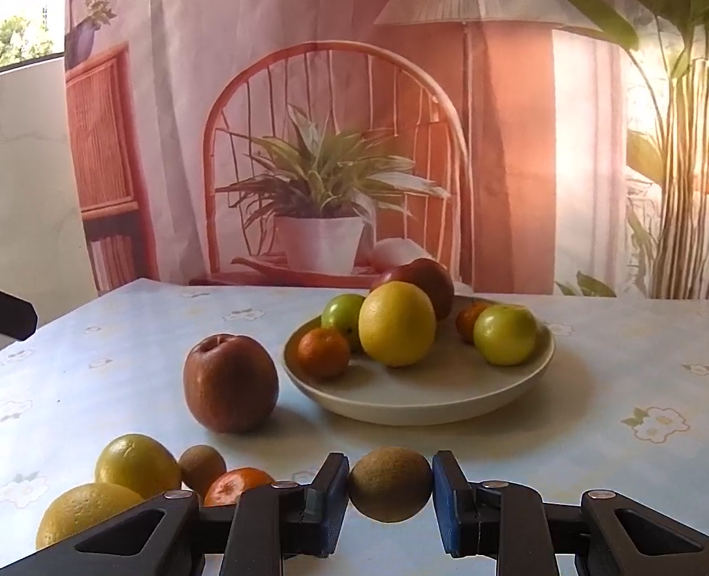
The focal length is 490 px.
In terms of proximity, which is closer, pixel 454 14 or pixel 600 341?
pixel 600 341

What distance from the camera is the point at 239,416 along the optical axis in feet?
0.92

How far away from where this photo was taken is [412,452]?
0.13 meters

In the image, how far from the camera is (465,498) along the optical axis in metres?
0.09

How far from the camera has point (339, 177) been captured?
65.8cm

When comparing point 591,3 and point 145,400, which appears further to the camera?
point 591,3

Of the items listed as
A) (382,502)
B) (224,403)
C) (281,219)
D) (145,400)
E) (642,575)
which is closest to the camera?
(642,575)

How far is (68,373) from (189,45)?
525 millimetres

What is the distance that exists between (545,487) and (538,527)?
17.0cm

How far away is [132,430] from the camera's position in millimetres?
306

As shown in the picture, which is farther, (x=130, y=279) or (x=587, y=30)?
(x=130, y=279)

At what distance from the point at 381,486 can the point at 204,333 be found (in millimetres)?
386

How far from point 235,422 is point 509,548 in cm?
23.9

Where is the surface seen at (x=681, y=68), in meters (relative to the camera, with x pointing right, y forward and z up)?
(0.392, 0.460, 0.288)

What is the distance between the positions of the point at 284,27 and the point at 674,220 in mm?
580

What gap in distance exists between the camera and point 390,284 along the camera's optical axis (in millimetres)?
351

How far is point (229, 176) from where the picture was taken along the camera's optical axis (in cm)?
72.1

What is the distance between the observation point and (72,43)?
2.408 ft

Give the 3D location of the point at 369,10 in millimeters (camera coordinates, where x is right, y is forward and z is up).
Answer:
(13, 568, 366)

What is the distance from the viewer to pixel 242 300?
0.56m

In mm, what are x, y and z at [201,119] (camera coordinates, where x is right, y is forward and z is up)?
(-238, 702, 265)

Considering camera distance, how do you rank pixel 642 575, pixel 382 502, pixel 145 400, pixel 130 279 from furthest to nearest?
pixel 130 279 → pixel 145 400 → pixel 382 502 → pixel 642 575

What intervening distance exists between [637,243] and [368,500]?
57.7 cm
